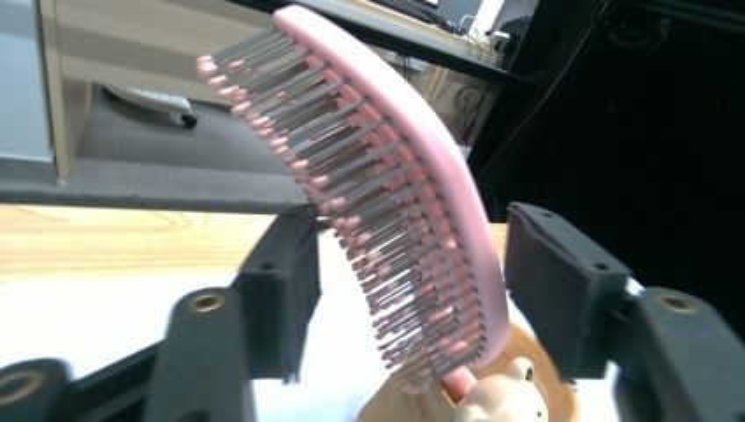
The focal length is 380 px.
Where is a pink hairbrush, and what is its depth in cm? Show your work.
Pixel: (355, 134)
Opposite edges: (329, 220), (453, 140)
Size in pixels = sqrt((453 - 329)**2 + (220 - 140)**2) = 148 px
Physical size ~ 3.3 cm
Depth = focal length * physical size / size in pixels = 380 * 3.3 / 148 = 8.5 cm
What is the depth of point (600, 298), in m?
0.071
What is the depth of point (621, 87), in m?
1.243
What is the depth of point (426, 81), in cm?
144.0
